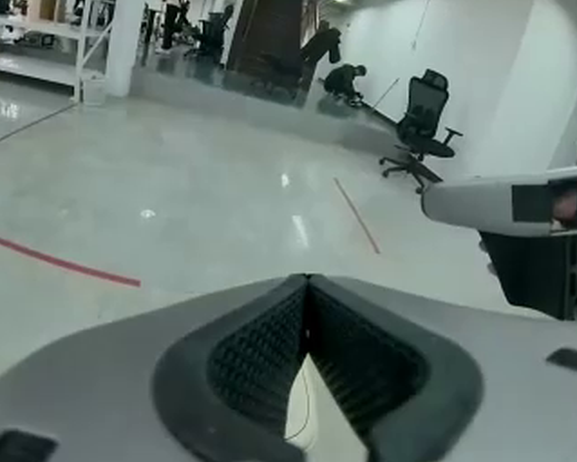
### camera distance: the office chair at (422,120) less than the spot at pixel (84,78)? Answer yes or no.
no

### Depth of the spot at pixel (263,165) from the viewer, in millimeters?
Depth: 2023 millimeters.

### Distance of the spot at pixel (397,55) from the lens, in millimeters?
I'd estimate 3532 millimeters.

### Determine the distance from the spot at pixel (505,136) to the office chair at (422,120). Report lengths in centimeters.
I get 87.4 centimeters.

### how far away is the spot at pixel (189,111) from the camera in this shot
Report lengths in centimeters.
That's 253.8 centimeters.

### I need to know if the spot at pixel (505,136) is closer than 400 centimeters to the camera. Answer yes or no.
yes

